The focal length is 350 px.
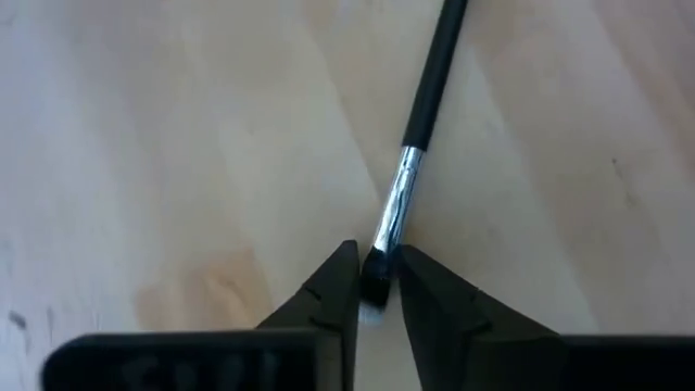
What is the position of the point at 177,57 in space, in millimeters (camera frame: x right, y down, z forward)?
(-43, -35, 86)

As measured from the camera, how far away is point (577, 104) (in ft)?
0.263

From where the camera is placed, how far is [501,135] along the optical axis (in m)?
0.080

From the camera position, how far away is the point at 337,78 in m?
0.081

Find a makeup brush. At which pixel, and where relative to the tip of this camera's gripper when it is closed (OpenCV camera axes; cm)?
(418, 129), offset (0.5, -3.5, -2.9)

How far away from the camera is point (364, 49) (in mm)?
81

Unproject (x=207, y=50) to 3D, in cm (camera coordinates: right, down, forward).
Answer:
(-3.5, -3.6, 8.5)

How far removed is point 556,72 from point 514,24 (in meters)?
0.015

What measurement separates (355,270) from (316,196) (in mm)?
19

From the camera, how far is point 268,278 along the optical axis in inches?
3.25

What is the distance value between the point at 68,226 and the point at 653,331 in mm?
141

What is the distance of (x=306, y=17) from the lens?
0.275ft

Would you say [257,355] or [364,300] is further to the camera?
[364,300]

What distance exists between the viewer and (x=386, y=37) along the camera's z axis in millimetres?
82

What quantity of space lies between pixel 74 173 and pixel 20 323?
41 mm

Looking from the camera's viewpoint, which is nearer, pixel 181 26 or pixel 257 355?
pixel 257 355

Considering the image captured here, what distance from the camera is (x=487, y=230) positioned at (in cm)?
8.1

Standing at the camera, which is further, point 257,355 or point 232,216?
point 232,216
